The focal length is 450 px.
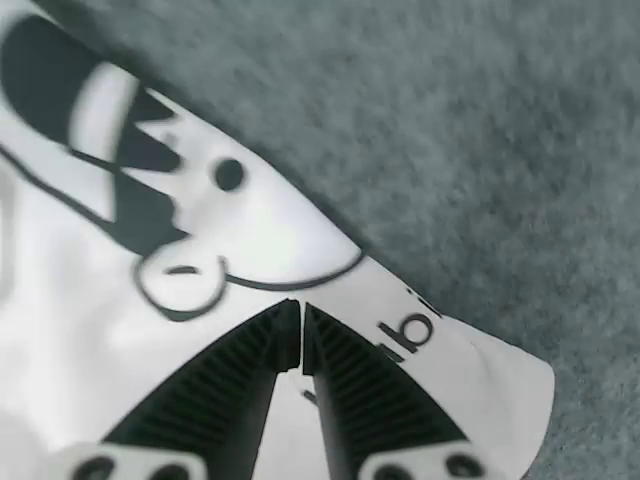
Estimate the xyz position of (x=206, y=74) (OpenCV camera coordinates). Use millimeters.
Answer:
(-37, -50, 136)

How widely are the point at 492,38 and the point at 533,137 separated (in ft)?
0.121

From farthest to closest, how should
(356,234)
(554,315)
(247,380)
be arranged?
(554,315), (356,234), (247,380)

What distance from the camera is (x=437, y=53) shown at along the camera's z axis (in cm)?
14.8

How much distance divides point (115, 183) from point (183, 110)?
0.093 ft

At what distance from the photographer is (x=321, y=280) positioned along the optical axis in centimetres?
14.2

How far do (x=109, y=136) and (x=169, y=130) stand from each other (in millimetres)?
16

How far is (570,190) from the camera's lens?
0.167 metres

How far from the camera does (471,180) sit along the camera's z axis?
159mm

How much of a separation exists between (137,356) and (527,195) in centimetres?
14.2

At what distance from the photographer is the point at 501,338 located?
17.3 cm

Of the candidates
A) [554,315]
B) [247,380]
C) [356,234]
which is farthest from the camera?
[554,315]

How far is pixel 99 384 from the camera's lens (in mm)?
135

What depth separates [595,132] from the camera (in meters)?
0.164

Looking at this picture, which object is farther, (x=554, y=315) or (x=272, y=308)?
(x=554, y=315)

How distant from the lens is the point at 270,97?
5.55 inches

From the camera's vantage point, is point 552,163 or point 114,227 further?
point 552,163

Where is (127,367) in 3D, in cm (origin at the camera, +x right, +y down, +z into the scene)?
(-6.1, 3.8, 13.6)

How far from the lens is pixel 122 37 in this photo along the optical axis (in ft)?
0.427

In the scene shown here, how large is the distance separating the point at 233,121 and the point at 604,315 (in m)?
0.160

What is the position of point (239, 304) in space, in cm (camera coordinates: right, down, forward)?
(-2.8, 2.0, 13.9)

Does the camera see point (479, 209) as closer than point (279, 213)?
No

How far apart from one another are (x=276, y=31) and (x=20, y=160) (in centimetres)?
8.1
